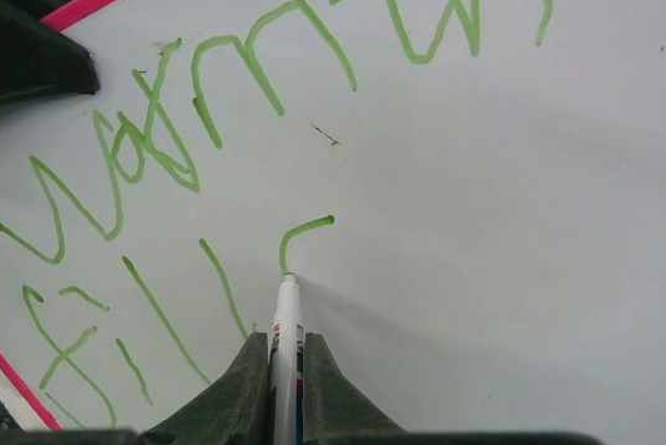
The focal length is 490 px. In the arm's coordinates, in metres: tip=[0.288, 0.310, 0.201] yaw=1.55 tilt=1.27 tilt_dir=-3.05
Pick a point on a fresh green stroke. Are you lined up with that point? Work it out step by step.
Fresh green stroke: pixel (326, 221)
Where the gripper would land if it went straight down: (291, 346)
Gap right in the image ≈ 0.007 m
Gap up in the image ≈ 0.049 m
Image right, in the arm's axes = (cos(yaw), sin(yaw)) = (cos(1.55), sin(1.55)) = (0.021, 1.000)
Image up, in the arm's axes = (-sin(yaw), cos(yaw)) = (-1.000, 0.021)
Move = gap right * image right + gap up * image up = 0.007 * (0.021, 1.000) + 0.049 * (-1.000, 0.021) = (-0.049, 0.008) m
Goal = tip + move = (0.288, 0.310) + (-0.049, 0.008) = (0.239, 0.318) m
Length of the move = sqrt((-0.049)^2 + 0.008^2) = 0.050 m
Lined up (within 0.02 m)? 0.050 >= 0.02, so no
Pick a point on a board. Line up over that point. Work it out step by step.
Board: pixel (467, 159)
Where the gripper would land if it went straight down: (291, 346)
Gap right in the image ≈ 0.058 m
Gap up in the image ≈ 0.059 m
Image right, in the arm's axes = (cos(yaw), sin(yaw)) = (cos(1.55), sin(1.55)) = (0.021, 1.000)
Image up, in the arm's axes = (-sin(yaw), cos(yaw)) = (-1.000, 0.021)
Move = gap right * image right + gap up * image up = 0.058 * (0.021, 1.000) + 0.059 * (-1.000, 0.021) = (-0.058, 0.059) m
Goal = tip + move = (0.288, 0.310) + (-0.058, 0.059) = (0.230, 0.369) m
Length of the move = sqrt((-0.058)^2 + 0.059^2) = 0.083 m
Lined up to begin with (within 0.02 m)? 0.083 >= 0.02, so no
